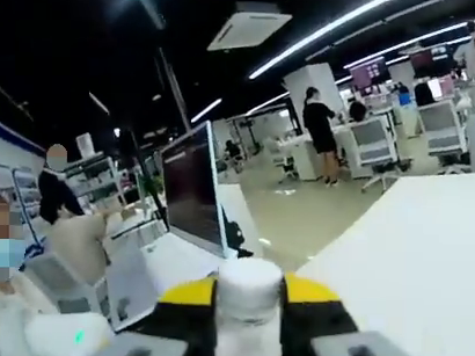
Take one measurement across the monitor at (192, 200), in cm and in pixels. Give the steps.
True size: about 24.0 cm
Endpoints: (184, 135), (199, 245)
Size in pixels = sqrt((199 - 184)^2 + (245 - 135)^2) = 111 px
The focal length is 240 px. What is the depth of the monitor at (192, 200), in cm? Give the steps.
Distance = focal length * true size / size in pixels = 240 * 24.0 / 111 = 51.9 cm
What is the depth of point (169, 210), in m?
0.671
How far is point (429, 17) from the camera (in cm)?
330.5
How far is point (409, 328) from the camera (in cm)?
25.2
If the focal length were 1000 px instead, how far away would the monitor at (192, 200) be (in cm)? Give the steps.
Distance = focal length * true size / size in pixels = 1000 * 24.0 / 111 = 216.2 cm
